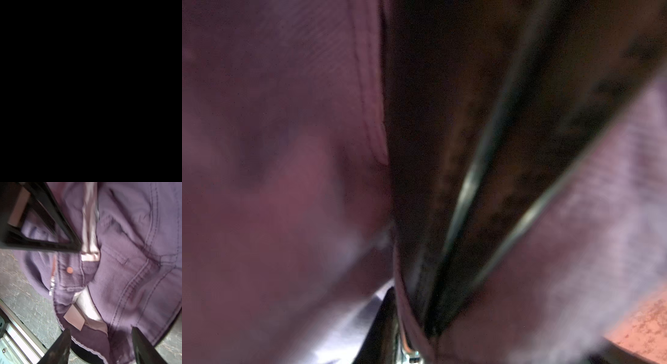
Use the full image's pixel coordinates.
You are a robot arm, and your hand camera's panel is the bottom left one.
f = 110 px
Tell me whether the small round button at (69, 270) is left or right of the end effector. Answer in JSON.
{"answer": "left"}
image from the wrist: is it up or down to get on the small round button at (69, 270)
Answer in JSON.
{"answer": "up"}
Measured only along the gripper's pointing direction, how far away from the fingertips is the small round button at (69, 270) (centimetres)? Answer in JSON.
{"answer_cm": 6.4}
